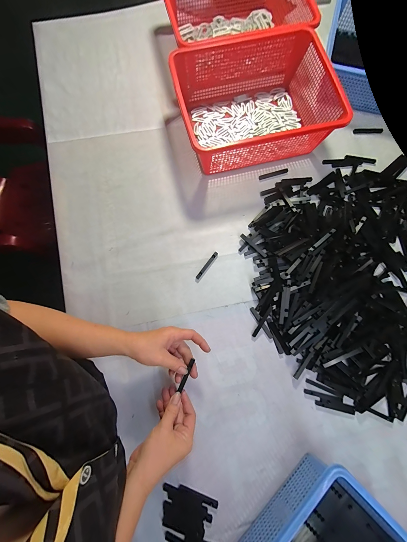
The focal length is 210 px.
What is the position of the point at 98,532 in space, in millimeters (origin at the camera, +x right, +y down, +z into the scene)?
(-91, 227, 184)

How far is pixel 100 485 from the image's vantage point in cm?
20.7

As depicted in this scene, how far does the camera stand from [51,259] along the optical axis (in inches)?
33.24

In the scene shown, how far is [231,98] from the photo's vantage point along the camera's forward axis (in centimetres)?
60.3

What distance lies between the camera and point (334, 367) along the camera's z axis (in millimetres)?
442

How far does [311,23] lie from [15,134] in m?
1.05

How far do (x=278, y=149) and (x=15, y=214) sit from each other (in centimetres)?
104.5

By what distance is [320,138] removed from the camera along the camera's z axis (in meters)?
0.51

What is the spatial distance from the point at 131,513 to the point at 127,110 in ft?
2.72

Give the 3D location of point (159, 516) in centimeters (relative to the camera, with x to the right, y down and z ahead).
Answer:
(-8.1, 45.4, 39.2)

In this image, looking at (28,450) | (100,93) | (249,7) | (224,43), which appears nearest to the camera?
(28,450)

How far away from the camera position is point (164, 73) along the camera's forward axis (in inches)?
25.22

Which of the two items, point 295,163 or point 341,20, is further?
point 341,20

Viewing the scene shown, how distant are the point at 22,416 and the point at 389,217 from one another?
753 millimetres

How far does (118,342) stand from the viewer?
0.34m

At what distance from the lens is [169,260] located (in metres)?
0.49

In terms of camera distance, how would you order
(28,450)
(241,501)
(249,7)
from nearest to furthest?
(28,450) < (241,501) < (249,7)

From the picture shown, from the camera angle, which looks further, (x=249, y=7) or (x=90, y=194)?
(x=249, y=7)

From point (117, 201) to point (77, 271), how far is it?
193 mm

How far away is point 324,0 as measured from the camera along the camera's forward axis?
729 millimetres

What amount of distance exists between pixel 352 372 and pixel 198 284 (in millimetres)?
364

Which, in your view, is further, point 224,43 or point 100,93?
point 100,93

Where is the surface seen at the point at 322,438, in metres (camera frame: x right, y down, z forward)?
(0.237, 0.333, 0.423)
